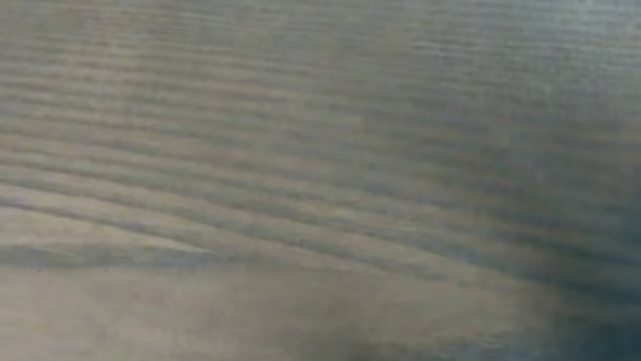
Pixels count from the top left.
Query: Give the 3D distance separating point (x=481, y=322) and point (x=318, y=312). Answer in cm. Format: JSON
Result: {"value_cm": 4.5}
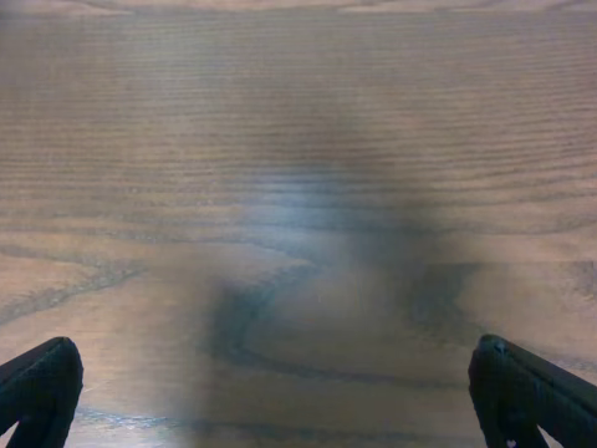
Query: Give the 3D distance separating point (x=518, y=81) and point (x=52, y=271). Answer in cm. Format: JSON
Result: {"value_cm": 27.7}
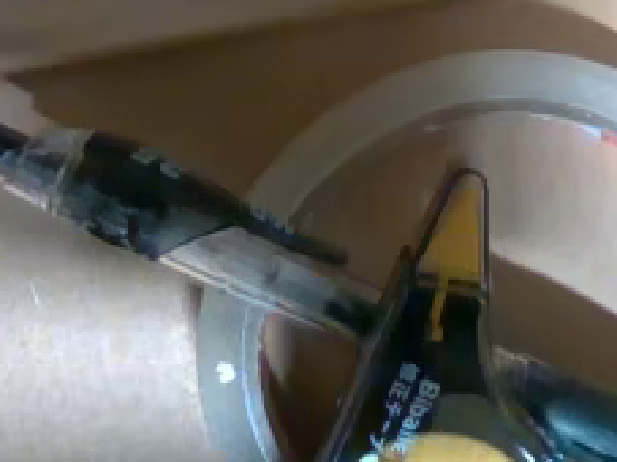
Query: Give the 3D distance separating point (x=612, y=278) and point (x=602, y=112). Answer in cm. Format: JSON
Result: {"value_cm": 2.9}
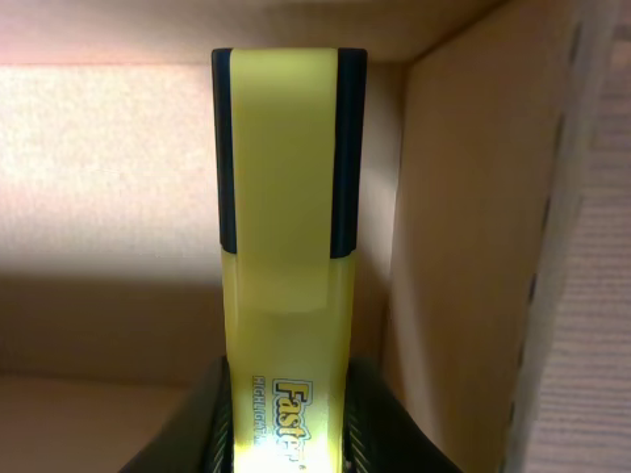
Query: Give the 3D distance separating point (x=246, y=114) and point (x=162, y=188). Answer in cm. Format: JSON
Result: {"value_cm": 10.0}
